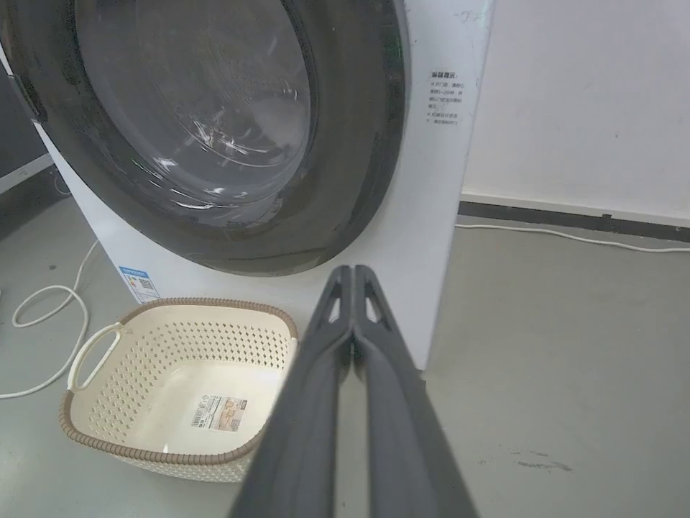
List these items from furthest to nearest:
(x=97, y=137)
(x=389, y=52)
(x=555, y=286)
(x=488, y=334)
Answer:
(x=555, y=286) > (x=488, y=334) > (x=97, y=137) > (x=389, y=52)

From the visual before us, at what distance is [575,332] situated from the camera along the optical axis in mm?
683

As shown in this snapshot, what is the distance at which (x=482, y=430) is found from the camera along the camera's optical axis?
1.825 feet

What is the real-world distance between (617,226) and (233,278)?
91.9cm

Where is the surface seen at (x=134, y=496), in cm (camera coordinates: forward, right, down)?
(50.0, -30.7, 34.6)

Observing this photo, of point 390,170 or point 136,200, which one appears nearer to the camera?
point 390,170

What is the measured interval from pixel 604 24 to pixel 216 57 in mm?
721

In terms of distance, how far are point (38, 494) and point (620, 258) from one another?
1217mm

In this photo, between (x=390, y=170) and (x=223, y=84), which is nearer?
(x=390, y=170)

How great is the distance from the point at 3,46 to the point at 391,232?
0.510 meters

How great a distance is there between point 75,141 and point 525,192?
932 mm

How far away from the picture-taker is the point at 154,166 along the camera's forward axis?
484 mm

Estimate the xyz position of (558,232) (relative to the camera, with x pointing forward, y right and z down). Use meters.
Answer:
(0.907, 0.553, -0.070)

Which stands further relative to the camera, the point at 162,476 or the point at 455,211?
the point at 162,476

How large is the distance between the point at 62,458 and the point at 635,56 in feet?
4.105

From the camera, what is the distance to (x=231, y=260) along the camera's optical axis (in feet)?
1.589

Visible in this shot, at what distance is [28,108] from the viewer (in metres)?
0.430

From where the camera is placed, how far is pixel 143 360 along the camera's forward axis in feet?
1.945

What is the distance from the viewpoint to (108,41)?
1.342 ft

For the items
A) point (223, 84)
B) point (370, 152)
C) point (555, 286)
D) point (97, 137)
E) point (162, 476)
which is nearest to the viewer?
point (370, 152)

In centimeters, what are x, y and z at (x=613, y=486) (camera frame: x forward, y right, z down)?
(48.2, 38.0, 32.2)

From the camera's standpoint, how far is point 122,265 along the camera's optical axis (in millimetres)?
667

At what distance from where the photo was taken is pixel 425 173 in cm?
37.0
